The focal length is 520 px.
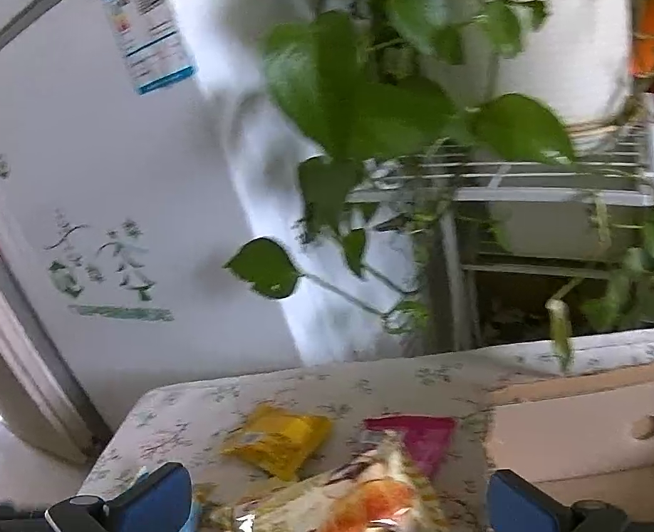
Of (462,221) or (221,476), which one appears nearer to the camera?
(221,476)

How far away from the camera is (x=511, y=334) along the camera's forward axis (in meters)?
0.803

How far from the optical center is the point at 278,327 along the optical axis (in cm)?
47.3

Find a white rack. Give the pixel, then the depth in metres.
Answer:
[533,177], 0.347 metres

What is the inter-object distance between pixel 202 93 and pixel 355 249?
0.778 ft

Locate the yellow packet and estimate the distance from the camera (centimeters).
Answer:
[278,437], 37.6 centimeters

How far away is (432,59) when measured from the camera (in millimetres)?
314

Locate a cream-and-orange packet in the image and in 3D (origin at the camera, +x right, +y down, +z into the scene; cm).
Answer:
(346, 518), at (1.0, 13.1, 25.4)

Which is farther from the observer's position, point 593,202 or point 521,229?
point 521,229

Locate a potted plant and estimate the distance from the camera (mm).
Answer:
(496, 28), 271 mm

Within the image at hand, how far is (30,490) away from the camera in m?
0.841

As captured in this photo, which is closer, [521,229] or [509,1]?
[509,1]

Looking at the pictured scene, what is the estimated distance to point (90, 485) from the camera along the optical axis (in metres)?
0.414

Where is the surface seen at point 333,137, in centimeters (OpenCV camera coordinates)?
(0.3, -7.3, 29.6)

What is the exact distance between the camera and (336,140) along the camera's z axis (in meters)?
0.296

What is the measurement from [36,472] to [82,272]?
571 mm

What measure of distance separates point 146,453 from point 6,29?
442mm

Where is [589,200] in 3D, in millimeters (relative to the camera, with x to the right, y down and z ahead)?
(167, -47, 310)

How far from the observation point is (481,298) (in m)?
0.769

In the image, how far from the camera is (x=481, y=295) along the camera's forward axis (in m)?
0.767

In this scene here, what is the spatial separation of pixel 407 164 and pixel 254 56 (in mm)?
155
